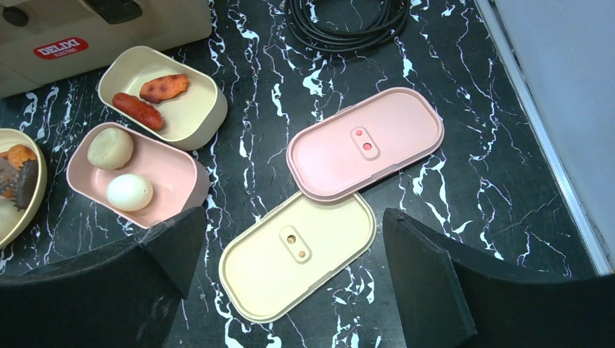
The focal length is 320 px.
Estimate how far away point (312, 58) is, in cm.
44.2
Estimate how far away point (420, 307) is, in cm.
10.1
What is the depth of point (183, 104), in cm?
45.3
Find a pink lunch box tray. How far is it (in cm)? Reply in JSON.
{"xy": [383, 133], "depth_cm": 38.0}
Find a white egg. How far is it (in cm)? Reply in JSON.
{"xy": [129, 188], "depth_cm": 38.0}
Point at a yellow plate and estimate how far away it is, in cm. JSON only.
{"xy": [14, 138], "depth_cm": 47.3}
